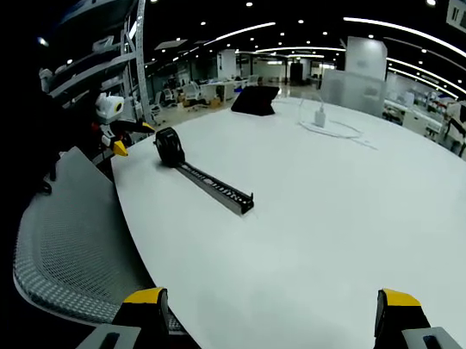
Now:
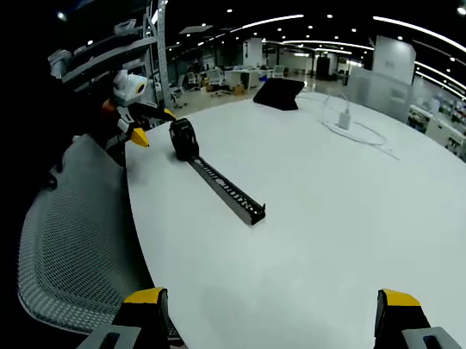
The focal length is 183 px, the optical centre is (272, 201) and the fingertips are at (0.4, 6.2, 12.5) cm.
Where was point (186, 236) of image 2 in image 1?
[180, 232]
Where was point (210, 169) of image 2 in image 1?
[197, 171]
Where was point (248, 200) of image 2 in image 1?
[236, 193]
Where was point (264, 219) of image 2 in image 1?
[253, 208]
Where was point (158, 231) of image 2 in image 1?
[152, 230]
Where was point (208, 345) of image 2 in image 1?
[215, 345]
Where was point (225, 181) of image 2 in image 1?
[213, 180]
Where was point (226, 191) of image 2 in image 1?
[214, 188]
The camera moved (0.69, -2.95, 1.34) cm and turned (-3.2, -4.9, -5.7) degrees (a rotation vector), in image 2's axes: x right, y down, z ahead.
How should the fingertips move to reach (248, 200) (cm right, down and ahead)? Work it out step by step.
Same point in image 1: (236, 193)
Lens distortion: small
With the camera's turn undone = (236, 193) rotated by (3.2, 4.9, 5.7) degrees = (253, 180)
Parallax in y = 180 - 200 = -20 px
Pixels from centre = 180 - 201 = -21 px
Depth = (focal length * move down - pixels from centre * move ahead) / parallax = (183 * (-2.95) - (-21) * 1.34) / (-20) = (-539.85 - (-28.14)) / (-20) = -511.71 / (-20) = 25.6 cm
Right of the camera = (x - centre x) * depth / focal length = (248 - 272) * 25.6 / 183 = -3.4 cm
Down from the camera = (y - centre y) * depth / focal length = (200 - 201) * 25.6 / 183 = -0.1 cm
From the fingertips = (right, down, depth) - fingertips = (-3.4, -0.1, 25.6) - (0.4, 6.2, 12.5) = (-3.8, -6.3, 13.1) cm
Between the fingers? no
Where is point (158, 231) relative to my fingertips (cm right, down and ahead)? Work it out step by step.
Same point in image 1: (152, 230)
Lens distortion: too large to triangulate
Depth ~ 23.0 cm
Right of the camera ~ -16.7 cm
Down from the camera ~ 4.5 cm
From the fingertips = (right, down, depth) - fingertips = (-16.7, 4.5, 23.0) - (0.4, 6.2, 12.5) = (-17.1, -1.7, 10.5) cm
Between the fingers? no
